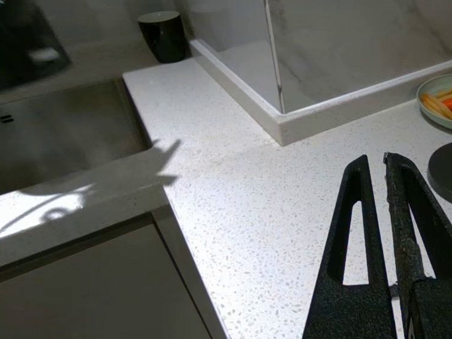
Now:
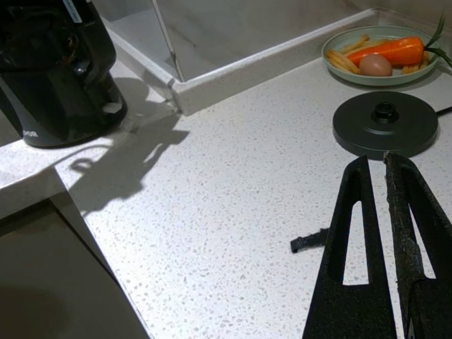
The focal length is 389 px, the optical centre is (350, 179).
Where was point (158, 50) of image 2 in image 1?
[266, 82]
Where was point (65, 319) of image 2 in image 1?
[142, 327]
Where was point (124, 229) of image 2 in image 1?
[221, 251]
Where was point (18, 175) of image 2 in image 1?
[131, 187]
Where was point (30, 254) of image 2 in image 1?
[125, 261]
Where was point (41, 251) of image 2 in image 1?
[135, 259]
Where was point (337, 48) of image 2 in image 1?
[431, 92]
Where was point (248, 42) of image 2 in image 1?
[347, 80]
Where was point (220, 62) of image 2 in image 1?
[319, 98]
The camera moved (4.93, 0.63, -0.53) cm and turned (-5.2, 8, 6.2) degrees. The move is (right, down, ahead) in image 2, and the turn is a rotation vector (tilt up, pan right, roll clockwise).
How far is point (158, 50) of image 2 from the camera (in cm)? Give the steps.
In image 1: (266, 82)
Lens distortion: small
With the camera's turn undone = (266, 82) rotated by (5.2, -8, -6.2) degrees = (191, 52)
Parallax in x = 191 - 158 = 33 px
Pixels from centre = 191 - 350 = -159 px
Depth = (focal length · move right - pixels from centre · move ahead) / parallax = (389 · 4.93 - (-159) · (-0.53)) / 33 = (1917.77 - 84.27) / 33 = 1833.5 / 33 = 55.6 cm
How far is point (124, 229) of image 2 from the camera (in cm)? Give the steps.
In image 1: (221, 251)
Lens distortion: small
With the camera's turn undone = (221, 251) rotated by (5.2, -8, -6.2) degrees = (167, 235)
Parallax in x = 167 - 124 = 43 px
Pixels from centre = 167 - 350 = -183 px
Depth = (focal length · move right - pixels from centre · move ahead) / parallax = (389 · 4.93 - (-183) · (-0.53)) / 43 = (1917.77 - 96.99) / 43 = 1820.78 / 43 = 42.3 cm
